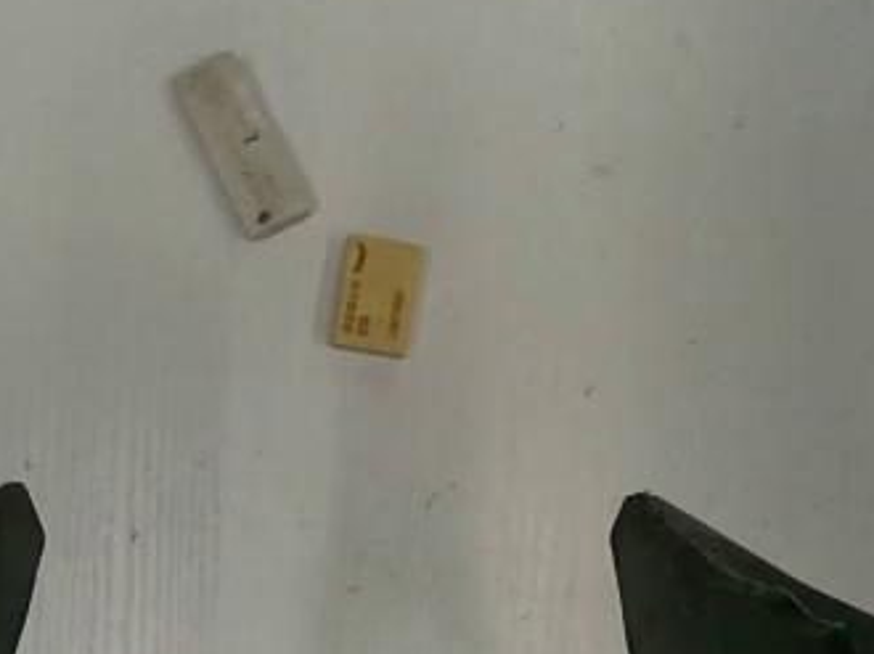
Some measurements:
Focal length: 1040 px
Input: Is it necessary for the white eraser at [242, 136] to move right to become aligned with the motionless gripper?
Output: yes
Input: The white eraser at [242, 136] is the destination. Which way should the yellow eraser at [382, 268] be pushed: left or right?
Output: left
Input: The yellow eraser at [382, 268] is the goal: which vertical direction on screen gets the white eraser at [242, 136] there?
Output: down
